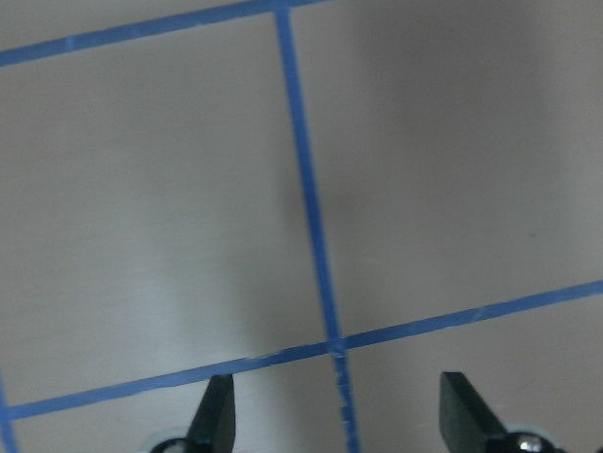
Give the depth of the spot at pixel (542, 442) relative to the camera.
10.5cm
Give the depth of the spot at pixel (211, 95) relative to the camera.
30.5cm
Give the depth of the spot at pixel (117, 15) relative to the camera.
29.7cm
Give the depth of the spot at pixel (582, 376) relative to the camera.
33.7cm
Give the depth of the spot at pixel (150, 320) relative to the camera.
31.7cm
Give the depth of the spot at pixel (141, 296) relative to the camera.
31.5cm
